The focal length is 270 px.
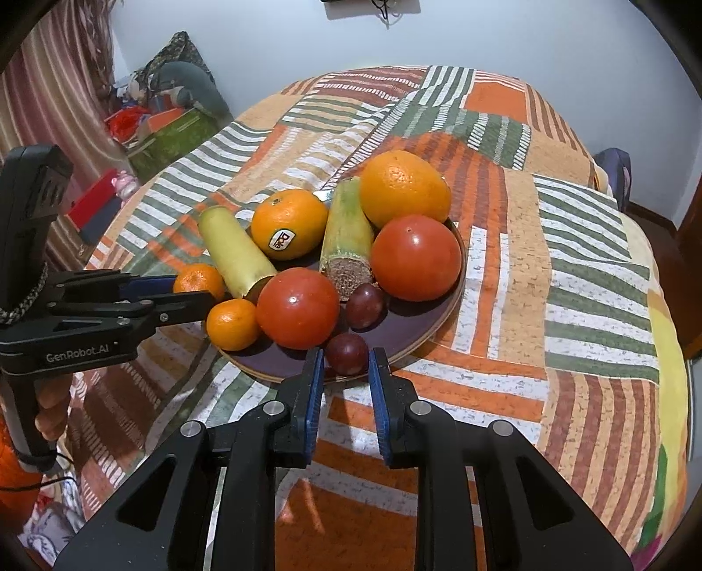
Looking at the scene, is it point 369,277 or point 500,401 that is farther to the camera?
point 369,277

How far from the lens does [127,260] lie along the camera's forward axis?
29.3 centimetres

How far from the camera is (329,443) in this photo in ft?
0.402

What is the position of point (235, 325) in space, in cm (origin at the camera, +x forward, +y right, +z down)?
(14.3, -6.0, 1.9)

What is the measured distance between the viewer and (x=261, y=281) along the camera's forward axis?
16.8 centimetres

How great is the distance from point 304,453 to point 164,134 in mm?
1567

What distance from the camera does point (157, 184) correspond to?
326 millimetres

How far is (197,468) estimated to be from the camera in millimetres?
51

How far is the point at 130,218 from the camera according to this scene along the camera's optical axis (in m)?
0.311

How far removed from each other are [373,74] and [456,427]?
61.6 centimetres

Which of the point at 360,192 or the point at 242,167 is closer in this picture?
the point at 360,192

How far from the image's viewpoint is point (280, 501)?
4.10 inches

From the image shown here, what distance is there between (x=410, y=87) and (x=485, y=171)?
317 millimetres

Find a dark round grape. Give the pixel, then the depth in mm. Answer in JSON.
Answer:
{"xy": [347, 354], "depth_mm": 123}

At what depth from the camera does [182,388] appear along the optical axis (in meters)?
0.156

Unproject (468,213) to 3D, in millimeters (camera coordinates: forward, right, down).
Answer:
(205, 106, -66)

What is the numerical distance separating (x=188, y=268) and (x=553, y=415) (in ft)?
0.811

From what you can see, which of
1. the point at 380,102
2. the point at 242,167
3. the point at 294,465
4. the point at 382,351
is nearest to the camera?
the point at 294,465
